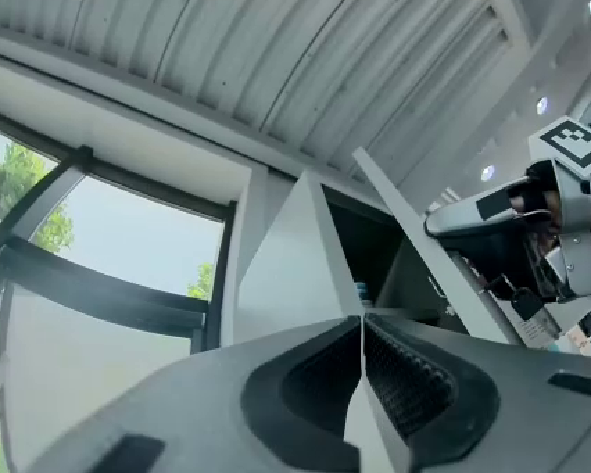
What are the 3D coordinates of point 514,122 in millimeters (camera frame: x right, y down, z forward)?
(5821, -3117, 3202)

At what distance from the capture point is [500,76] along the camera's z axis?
807 millimetres

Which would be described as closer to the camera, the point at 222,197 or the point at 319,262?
the point at 319,262

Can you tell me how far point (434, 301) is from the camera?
36.4 centimetres

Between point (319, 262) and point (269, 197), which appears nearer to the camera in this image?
point (319, 262)

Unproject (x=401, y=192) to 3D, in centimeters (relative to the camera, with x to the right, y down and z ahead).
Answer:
(90.2, -37.9, 161.3)

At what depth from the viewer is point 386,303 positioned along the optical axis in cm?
48.2

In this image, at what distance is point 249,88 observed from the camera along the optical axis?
3.600 feet

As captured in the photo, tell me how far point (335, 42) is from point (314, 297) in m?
1.367

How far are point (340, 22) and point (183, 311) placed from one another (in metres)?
1.584

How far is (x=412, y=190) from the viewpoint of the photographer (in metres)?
1.509

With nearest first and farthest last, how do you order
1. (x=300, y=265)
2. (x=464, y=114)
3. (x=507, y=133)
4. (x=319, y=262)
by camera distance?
(x=319, y=262)
(x=300, y=265)
(x=464, y=114)
(x=507, y=133)

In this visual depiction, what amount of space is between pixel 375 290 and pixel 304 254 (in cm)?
34.2

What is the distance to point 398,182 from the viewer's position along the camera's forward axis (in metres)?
1.631

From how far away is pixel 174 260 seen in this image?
0.960 m

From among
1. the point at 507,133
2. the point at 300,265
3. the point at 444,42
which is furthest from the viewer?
the point at 507,133

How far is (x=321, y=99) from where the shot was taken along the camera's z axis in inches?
45.35

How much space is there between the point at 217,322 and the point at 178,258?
0.385 meters

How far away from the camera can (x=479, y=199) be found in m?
0.126

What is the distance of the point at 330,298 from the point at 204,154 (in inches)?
43.91

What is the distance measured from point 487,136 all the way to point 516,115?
5.474 meters

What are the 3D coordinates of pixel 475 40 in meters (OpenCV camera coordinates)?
(1.178, -1.411, 0.741)

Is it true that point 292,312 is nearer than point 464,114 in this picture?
Yes
